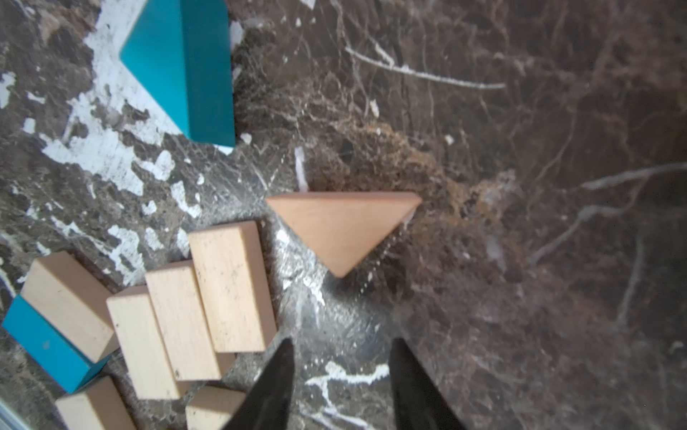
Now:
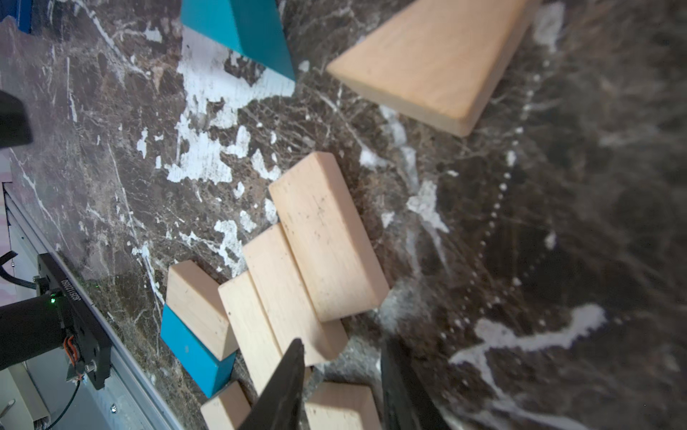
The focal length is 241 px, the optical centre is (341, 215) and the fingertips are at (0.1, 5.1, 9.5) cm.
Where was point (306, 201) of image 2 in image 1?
[223, 262]
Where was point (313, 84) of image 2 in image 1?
[251, 158]
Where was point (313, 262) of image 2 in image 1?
[219, 308]
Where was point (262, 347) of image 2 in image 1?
[151, 360]
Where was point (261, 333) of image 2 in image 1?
[152, 349]
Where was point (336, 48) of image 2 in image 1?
[278, 142]
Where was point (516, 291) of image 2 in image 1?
[353, 350]
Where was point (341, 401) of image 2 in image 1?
[220, 405]
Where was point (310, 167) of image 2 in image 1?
[232, 238]
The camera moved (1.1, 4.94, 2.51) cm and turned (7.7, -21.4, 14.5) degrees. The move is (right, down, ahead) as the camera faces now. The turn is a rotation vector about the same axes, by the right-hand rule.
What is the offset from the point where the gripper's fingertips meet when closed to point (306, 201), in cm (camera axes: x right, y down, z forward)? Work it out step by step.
Match in image 1: (223, 262)
Lens distortion: small
Corrected for the turn = (223, 262) rotated by (-7.7, 21.4, -14.5) degrees = (336, 307)
Disparity in y = 307 - 201 = 106 px
Pixels from centre = 307 - 215 = 92 px
Depth = (focal length * move down - pixels from centre * move ahead) / disparity = (241 * 4.94 - 92 * 2.51) / 106 = (1190.54 - 230.92) / 106 = 959.62 / 106 = 9.1 cm
Right of the camera = (x - centre x) * depth / focal length = (306 - 341) * 9.1 / 241 = -1.3 cm
Down from the camera = (y - centre y) * depth / focal length = (201 - 215) * 9.1 / 241 = -0.5 cm
From the fingertips = (right, down, depth) - fingertips = (-1.3, -0.5, 9.1) - (0.1, 5.1, 9.5) = (-1.4, -5.6, -0.4) cm
Would the fingertips close on that exact spot? no
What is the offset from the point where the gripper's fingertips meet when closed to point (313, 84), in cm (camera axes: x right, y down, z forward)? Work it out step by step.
Match in image 1: (251, 158)
Lens distortion: small
Corrected for the turn = (251, 158) rotated by (-7.7, 21.4, -14.5) degrees = (338, 205)
Disparity in y = 205 - 84 = 121 px
Pixels from centre = 205 - 215 = -10 px
Depth = (focal length * move down - pixels from centre * move ahead) / disparity = (241 * 4.94 - (-10) * 2.51) / 121 = (1190.54 - (-25.1)) / 121 = 1215.64 / 121 = 10.0 cm
Right of the camera ≈ -1.2 cm
Down from the camera ≈ -5.0 cm
From the fingertips = (right, down, depth) - fingertips = (-1.2, -5.0, 10.0) - (0.1, 5.1, 9.5) = (-1.3, -10.1, 0.5) cm
Would the fingertips close on that exact spot? no
